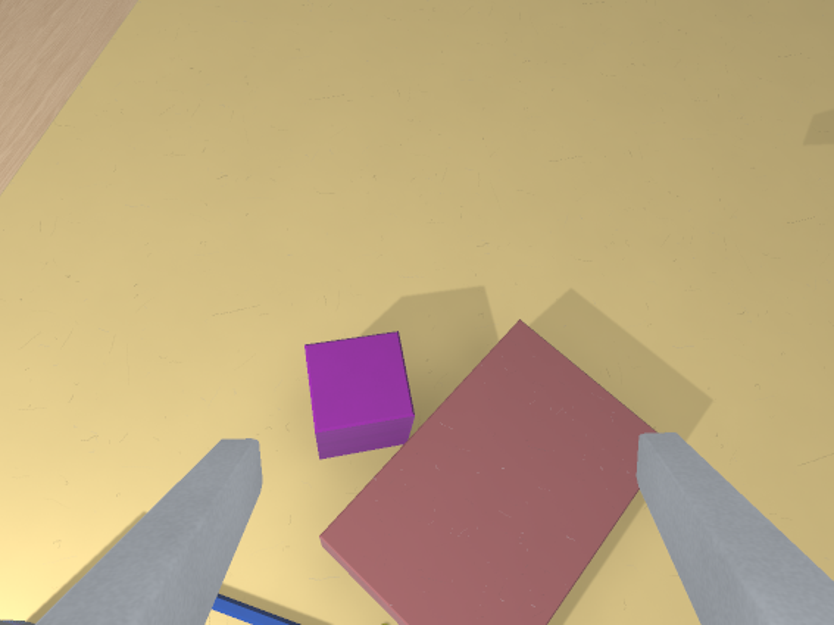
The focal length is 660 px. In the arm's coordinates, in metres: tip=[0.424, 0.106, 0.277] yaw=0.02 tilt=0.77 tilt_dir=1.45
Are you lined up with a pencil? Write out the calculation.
Pencil: at (247, 612)
Spot straight below the gripper: (391, 564)
Error right in the picture: about -0.069 m
Error up in the picture: about -0.019 m
Picture right, in the arm's axes = (cos(yaw), sin(yaw)) = (cos(0.02), sin(0.02)) = (1.000, 0.020)
Picture up, in the arm's axes = (-sin(yaw), cos(yaw)) = (-0.020, 1.000)
Move = error right * picture right + error up * picture up = -0.069 * (1.000, 0.020) + (-0.019) * (-0.020, 1.000) = (-0.069, -0.020) m
New position = tip + move = (0.424, 0.106) + (-0.069, -0.020) = (0.355, 0.086) m
Length of the move = sqrt((-0.069)^2 + (-0.020)^2) = 0.072 m
Lined up (within 0.02 m)? 0.072 >= 0.02, so no
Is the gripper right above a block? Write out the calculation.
Block: at (359, 394)
Spot straight below the gripper: (391, 564)
Error right in the picture: about -0.019 m
Error up in the picture: about 0.079 m
Picture right, in the arm's axes = (cos(yaw), sin(yaw)) = (cos(0.02), sin(0.02)) = (1.000, 0.020)
Picture up, in the arm's axes = (-sin(yaw), cos(yaw)) = (-0.020, 1.000)
Move = error right * picture right + error up * picture up = -0.019 * (1.000, 0.020) + 0.079 * (-0.020, 1.000) = (-0.021, 0.079) m
New position = tip + move = (0.424, 0.106) + (-0.021, 0.079) = (0.403, 0.185) m
Length of the move = sqrt((-0.021)^2 + 0.079^2) = 0.082 m
Lined up (within 0.02 m)? 0.082 >= 0.02, so no
